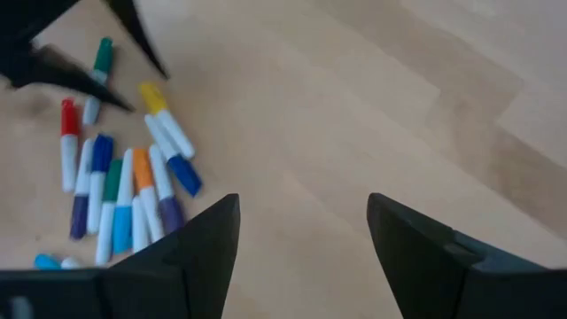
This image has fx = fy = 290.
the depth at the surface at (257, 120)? Approx. 0.255 metres.
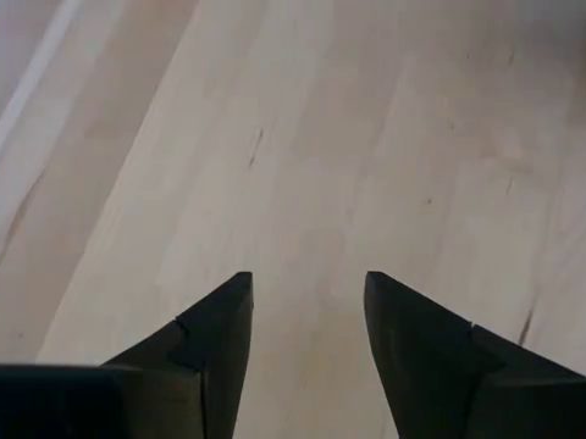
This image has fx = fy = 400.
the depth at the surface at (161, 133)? Approx. 0.239 metres.
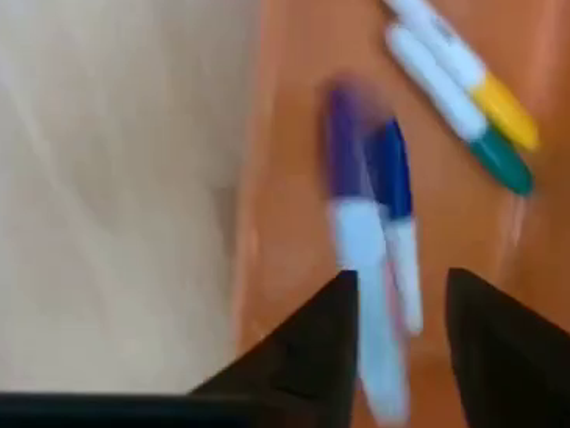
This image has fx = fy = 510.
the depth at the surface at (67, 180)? Approx. 0.165 metres.
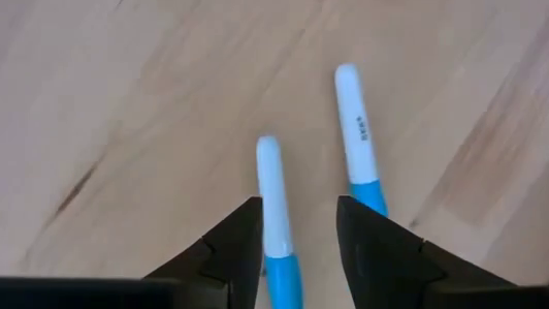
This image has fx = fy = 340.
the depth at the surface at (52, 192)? Approx. 0.131 metres.
